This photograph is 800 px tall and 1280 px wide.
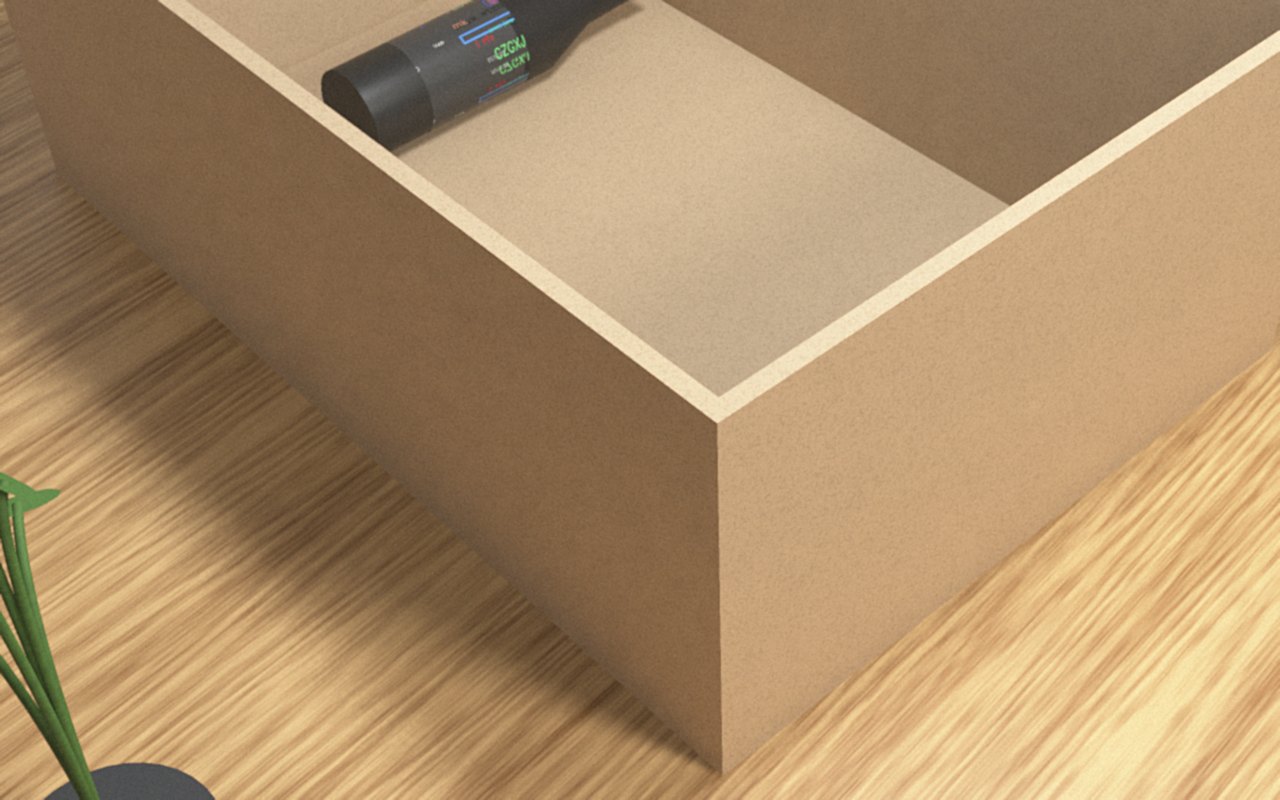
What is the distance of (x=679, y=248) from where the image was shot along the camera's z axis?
109.9cm

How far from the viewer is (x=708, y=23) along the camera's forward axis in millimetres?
1256

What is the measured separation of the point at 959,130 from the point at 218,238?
0.43 m

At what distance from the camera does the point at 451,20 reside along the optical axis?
116.9 cm

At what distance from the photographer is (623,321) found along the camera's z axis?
1056 mm

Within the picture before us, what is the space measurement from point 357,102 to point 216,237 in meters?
0.17

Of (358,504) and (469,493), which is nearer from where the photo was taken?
(469,493)

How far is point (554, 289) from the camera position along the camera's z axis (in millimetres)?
746

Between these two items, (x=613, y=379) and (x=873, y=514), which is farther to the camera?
(x=873, y=514)

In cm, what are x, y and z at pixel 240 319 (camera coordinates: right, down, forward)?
(-21.8, -4.4, 104.5)

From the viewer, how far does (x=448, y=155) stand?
1171 mm

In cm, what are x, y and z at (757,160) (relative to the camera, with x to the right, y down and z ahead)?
(7.1, -14.4, 115.5)

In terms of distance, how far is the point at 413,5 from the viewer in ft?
4.23

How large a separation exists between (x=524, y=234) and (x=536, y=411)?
325mm

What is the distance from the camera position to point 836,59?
1.17 meters

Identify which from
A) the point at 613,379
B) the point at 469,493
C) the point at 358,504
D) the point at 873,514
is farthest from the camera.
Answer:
the point at 358,504

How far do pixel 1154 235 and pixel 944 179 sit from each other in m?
0.29

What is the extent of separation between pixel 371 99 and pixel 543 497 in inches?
14.84

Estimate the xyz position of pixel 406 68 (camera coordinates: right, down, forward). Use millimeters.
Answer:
(-139, -198, 1142)

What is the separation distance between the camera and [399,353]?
2.926 ft

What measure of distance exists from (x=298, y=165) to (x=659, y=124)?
0.36 meters

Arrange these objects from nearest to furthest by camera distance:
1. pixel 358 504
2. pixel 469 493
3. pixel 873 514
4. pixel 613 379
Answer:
pixel 613 379
pixel 873 514
pixel 469 493
pixel 358 504

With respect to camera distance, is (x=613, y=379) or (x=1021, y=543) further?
(x=1021, y=543)
